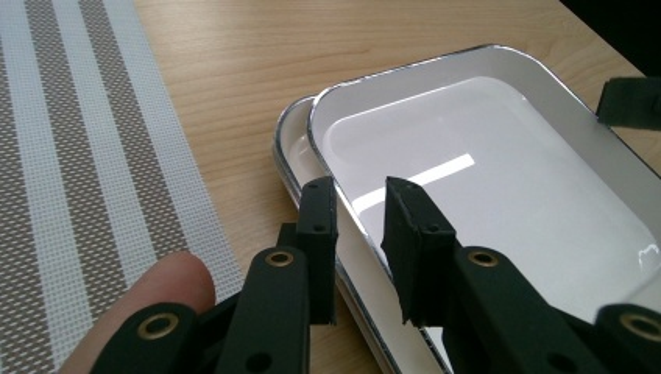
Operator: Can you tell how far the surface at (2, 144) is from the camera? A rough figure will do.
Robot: From the lens, the surface at (2, 144) is about 13 cm away.
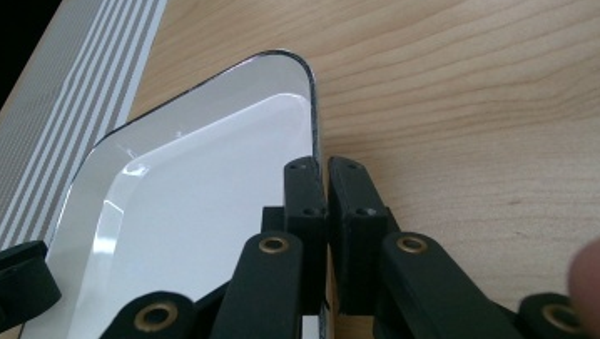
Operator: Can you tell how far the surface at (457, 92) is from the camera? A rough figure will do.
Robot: From the lens, the surface at (457, 92) is about 14 cm away.
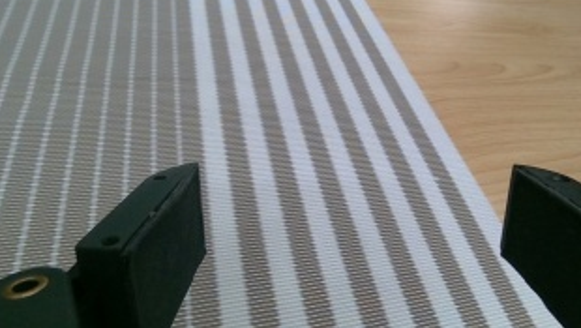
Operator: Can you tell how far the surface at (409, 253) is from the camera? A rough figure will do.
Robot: From the lens, the surface at (409, 253) is about 19 cm away.
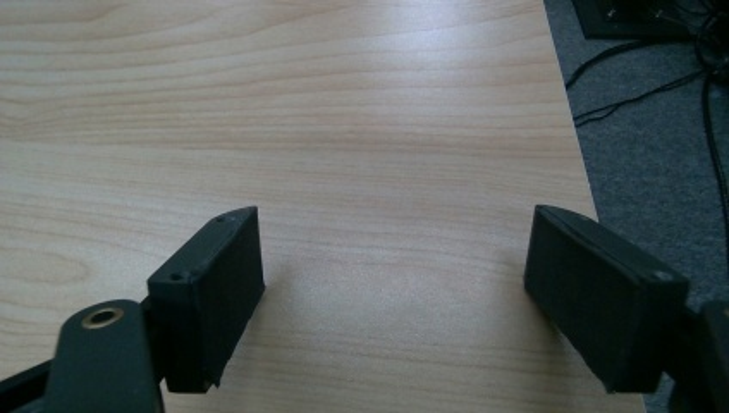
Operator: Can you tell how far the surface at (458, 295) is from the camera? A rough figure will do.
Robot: From the lens, the surface at (458, 295) is about 11 cm away.
